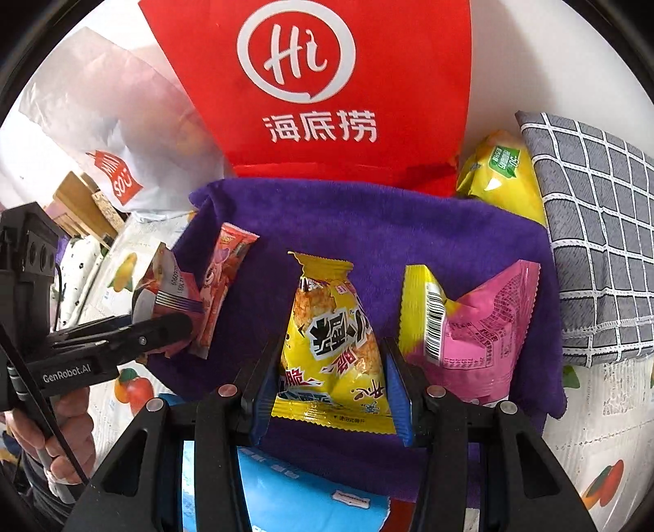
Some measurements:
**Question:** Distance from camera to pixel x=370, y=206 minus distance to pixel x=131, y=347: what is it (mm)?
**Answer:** 98

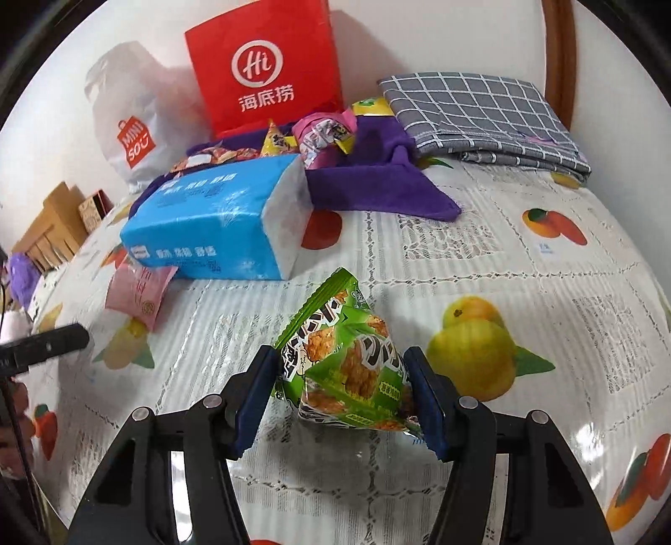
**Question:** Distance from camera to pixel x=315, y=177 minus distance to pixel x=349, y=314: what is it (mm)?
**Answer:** 99

